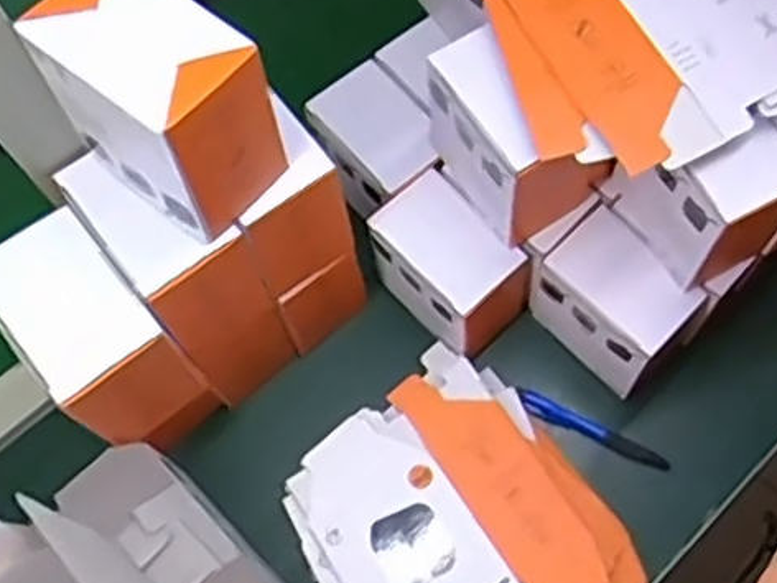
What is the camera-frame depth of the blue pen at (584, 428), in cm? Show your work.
Opposite edges: (515, 392), (670, 469)
Physical size across the view ≈ 12.7 cm
Apparent size = √((670 − 515)² + (469 − 392)²) = 173 px
Focal length ≈ 970 px
Distance from the camera = focal length × physical size ÷ apparent size = 970 × 12.7 ÷ 173 = 71.2 cm
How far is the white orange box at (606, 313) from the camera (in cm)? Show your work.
Opposite edges: (556, 245), (670, 348)
Physical size across the view ≈ 11.1 cm
Apparent size = √((670 − 556)² + (348 − 245)²) = 154 px
Distance from the camera = focal length × physical size ÷ apparent size = 970 × 11.1 ÷ 154 = 69.9 cm
